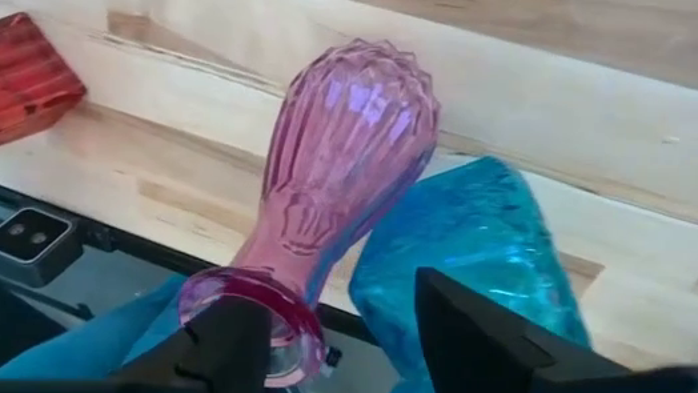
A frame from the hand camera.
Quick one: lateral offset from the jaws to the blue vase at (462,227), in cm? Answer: 4.4 cm to the right
